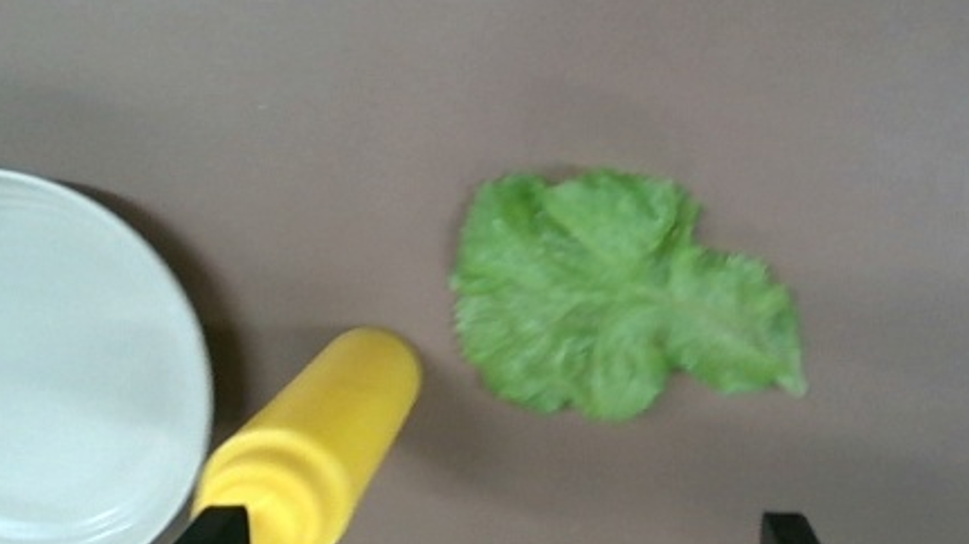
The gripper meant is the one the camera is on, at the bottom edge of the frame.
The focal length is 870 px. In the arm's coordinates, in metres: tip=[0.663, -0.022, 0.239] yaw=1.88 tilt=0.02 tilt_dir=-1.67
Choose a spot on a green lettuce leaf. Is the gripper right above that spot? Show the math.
Green lettuce leaf: pixel (592, 295)
Spot straight below the gripper: (550, 294)
Offset right in the image: about 0.019 m
Offset up in the image: about -0.001 m
Image right, in the arm's axes = (cos(yaw), sin(yaw)) = (cos(1.88), sin(1.88)) = (-0.304, 0.953)
Image up, in the arm's axes = (-sin(yaw), cos(yaw)) = (-0.953, -0.304)
Move = offset right * image right + offset up * image up = 0.019 * (-0.304, 0.953) + (-0.001) * (-0.953, -0.304) = (-0.005, 0.018) m
Target = tip + move = (0.663, -0.022) + (-0.005, 0.018) = (0.658, -0.004) m
Distance to move = sqrt((-0.005)^2 + 0.018^2) = 0.019 m
Lined up (within 0.02 m)? 0.019 < 0.02, so yes
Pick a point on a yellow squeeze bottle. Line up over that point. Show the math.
Yellow squeeze bottle: pixel (302, 459)
Spot straight below the gripper: (550, 294)
Offset right in the image: about -0.075 m
Offset up in the image: about -0.028 m
Image right, in the arm's axes = (cos(yaw), sin(yaw)) = (cos(1.88), sin(1.88)) = (-0.304, 0.953)
Image up, in the arm's axes = (-sin(yaw), cos(yaw)) = (-0.953, -0.304)
Move = offset right * image right + offset up * image up = -0.075 * (-0.304, 0.953) + (-0.028) * (-0.953, -0.304) = (0.049, -0.063) m
Target = tip + move = (0.663, -0.022) + (0.049, -0.063) = (0.712, -0.085) m
Distance to move = sqrt(0.049^2 + (-0.063)^2) = 0.080 m
Lined up already (within 0.02 m)? 0.080 >= 0.02, so no
